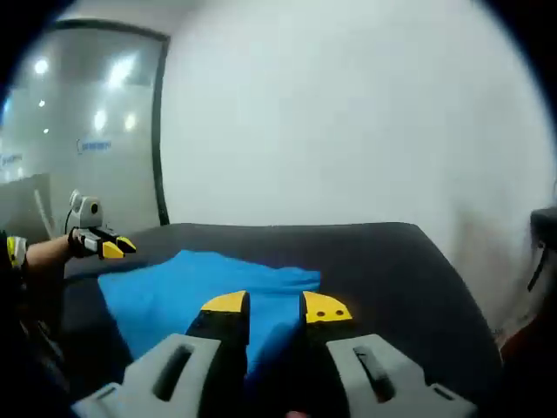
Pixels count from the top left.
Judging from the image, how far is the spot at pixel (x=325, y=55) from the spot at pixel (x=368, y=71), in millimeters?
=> About 165 millimeters.
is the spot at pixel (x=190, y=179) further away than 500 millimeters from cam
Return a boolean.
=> true
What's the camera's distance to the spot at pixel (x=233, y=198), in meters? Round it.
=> About 0.76 meters from the camera.
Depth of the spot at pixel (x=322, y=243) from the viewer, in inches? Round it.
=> Its depth is about 17 inches.
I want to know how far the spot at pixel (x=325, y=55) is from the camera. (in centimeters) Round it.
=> Close to 47 centimeters.
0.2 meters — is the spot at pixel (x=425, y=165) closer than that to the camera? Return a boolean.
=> false
